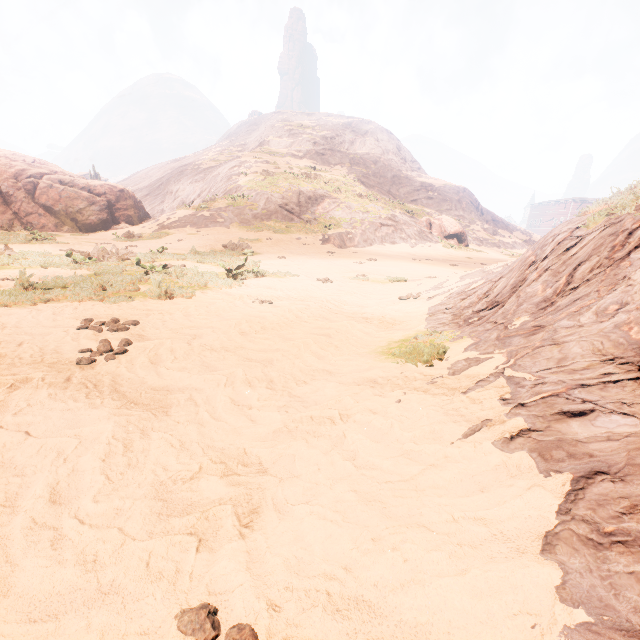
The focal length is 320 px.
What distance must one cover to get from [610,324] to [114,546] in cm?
382

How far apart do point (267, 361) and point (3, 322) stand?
404 centimetres

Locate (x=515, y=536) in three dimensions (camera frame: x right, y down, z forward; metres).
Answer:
(0.86, 0.95, 1.41)

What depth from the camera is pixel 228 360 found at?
3994mm

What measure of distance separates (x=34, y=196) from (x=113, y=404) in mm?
24394

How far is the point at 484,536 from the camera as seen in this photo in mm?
1440

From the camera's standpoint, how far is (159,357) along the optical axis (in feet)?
13.0

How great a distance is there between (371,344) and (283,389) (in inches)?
73.0

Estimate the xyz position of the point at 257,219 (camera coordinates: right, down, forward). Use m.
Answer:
(-4.62, -7.43, 23.66)

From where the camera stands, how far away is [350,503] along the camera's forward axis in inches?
69.1

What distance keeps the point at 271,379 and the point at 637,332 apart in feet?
10.5

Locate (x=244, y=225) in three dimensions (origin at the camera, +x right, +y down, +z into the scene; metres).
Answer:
(-5.36, -6.70, 22.70)

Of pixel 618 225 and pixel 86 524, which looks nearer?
pixel 86 524

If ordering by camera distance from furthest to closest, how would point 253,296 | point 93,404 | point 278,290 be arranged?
1. point 278,290
2. point 253,296
3. point 93,404

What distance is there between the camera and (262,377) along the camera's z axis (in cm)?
357

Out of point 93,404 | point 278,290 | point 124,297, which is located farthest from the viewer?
point 278,290

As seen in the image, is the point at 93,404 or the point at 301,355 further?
the point at 301,355

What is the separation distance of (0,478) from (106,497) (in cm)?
74

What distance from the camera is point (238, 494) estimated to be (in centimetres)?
194

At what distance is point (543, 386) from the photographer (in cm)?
233

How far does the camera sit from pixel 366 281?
10.8 m

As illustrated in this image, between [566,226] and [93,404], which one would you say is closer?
[93,404]

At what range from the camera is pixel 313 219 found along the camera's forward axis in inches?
963
